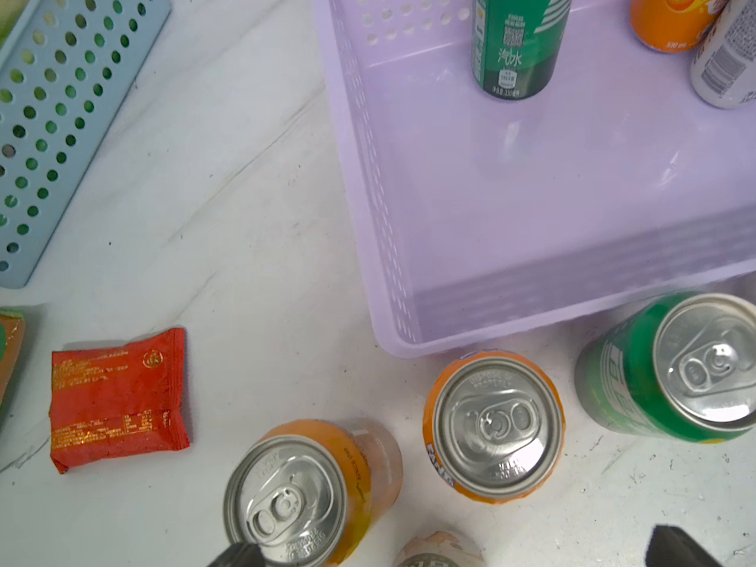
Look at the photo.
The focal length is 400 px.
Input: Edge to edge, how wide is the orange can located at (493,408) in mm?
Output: Approximately 59 millimetres.
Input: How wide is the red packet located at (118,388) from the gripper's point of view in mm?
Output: Something like 91 millimetres.
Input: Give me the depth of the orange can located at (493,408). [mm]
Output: Somewhere near 167 millimetres.
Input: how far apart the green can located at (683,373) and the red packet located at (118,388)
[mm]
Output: Best guess: 344 millimetres.
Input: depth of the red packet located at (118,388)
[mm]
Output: I'd say 279 millimetres.
